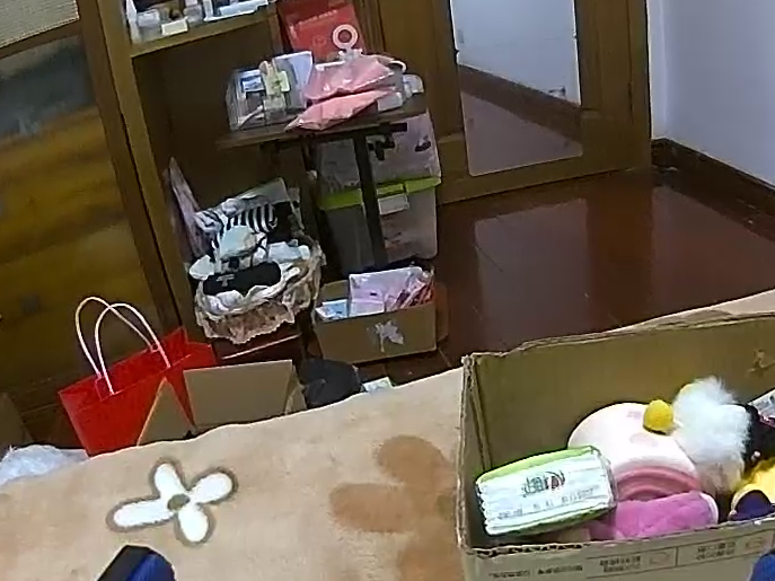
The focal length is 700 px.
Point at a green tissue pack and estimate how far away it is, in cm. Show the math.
Location: (543, 489)
Edge pixels: (479, 507), (609, 479)
Span in the image = √((609 − 479)² + (507 − 479)²) = 133 px
Actual span ≈ 5.4 cm
Depth = focal length × actual span / span in the image = 700 × 5.4 / 133 = 28.4 cm
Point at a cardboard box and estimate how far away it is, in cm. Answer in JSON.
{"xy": [722, 577], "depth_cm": 26.1}
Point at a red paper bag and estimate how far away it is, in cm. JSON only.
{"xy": [129, 397], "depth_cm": 87.3}
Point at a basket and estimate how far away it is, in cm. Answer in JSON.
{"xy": [260, 284], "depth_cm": 129.5}
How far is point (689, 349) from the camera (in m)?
0.37
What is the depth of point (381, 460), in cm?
47.4
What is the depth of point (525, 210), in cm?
207.9
